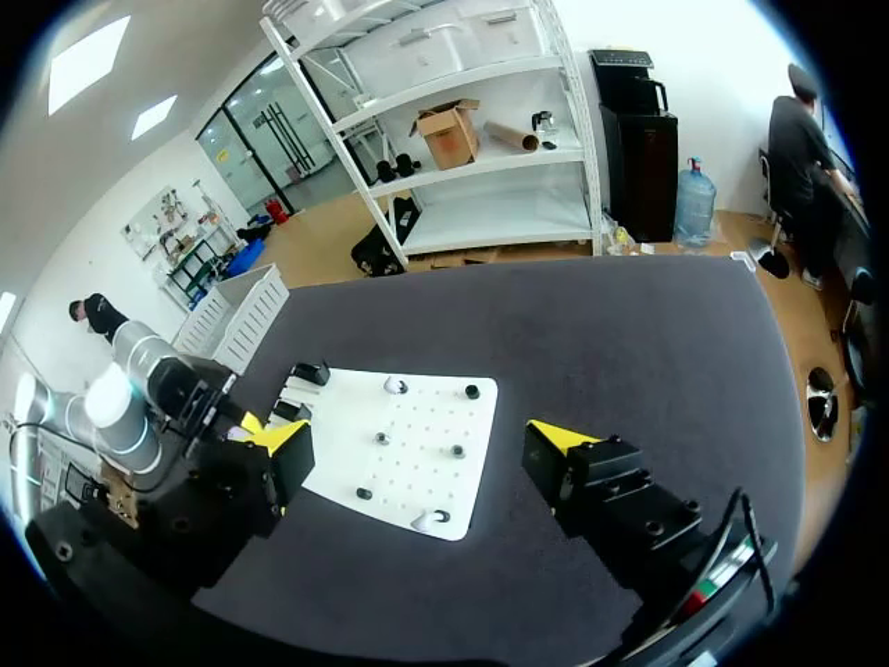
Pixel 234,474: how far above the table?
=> 213 millimetres
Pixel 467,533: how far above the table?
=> 0 millimetres
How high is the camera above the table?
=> 258 millimetres
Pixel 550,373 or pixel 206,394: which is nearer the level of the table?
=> pixel 550,373
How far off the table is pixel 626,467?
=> 172 millimetres
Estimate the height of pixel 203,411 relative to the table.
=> 101 millimetres
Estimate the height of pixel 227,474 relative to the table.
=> 214 millimetres
